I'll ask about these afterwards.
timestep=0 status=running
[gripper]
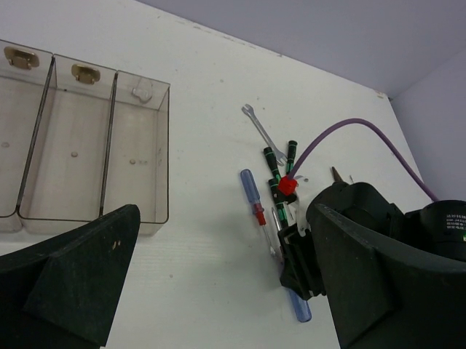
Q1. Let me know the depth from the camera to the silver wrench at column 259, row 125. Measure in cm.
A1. Depth: 58.0 centimetres.

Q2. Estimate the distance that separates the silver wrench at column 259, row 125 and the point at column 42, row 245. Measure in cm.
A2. Estimated: 51.9 centimetres.

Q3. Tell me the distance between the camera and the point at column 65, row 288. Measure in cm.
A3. Roughly 8.6 centimetres from the viewpoint.

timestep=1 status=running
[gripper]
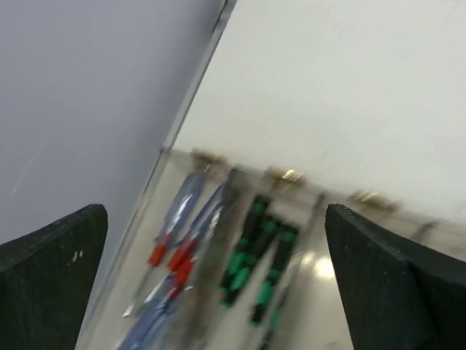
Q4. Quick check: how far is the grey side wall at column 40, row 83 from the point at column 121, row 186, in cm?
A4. roughly 15.8 centimetres

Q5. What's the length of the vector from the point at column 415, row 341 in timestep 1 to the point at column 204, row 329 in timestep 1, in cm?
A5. Looks like 30.1 centimetres.

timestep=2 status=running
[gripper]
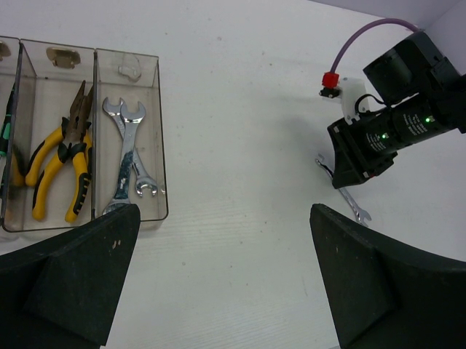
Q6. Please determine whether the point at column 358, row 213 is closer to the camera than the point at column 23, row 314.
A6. No

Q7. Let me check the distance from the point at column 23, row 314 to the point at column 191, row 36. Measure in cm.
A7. Just about 51.3 centimetres.

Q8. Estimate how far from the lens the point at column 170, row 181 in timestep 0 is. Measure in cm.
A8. Looks like 43.9 centimetres.

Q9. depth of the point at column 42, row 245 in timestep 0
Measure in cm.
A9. I'd say 9.0 centimetres.

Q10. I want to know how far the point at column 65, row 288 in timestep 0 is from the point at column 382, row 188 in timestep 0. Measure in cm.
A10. About 74.0 centimetres.

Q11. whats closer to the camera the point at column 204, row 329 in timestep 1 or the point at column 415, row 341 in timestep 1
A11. the point at column 415, row 341 in timestep 1

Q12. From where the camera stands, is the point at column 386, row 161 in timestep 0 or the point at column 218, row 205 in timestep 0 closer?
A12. The point at column 218, row 205 in timestep 0, by the look of it.

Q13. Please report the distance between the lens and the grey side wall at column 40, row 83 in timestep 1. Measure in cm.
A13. The camera is 31.4 centimetres from the grey side wall at column 40, row 83 in timestep 1.

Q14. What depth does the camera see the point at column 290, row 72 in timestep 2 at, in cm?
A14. Approximately 55.1 centimetres.

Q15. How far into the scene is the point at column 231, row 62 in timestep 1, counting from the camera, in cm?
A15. Approximately 47.5 centimetres.

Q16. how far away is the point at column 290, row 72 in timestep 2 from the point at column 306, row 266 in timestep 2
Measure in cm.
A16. About 36.0 centimetres apart.

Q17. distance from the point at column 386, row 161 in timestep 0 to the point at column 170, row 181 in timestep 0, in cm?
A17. Close to 59.9 centimetres.

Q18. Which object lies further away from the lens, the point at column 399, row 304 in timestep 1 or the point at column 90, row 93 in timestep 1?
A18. The point at column 90, row 93 in timestep 1 lies farther out.

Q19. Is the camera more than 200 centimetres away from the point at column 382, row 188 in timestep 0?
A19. No

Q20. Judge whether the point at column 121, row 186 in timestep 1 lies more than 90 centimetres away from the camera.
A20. No

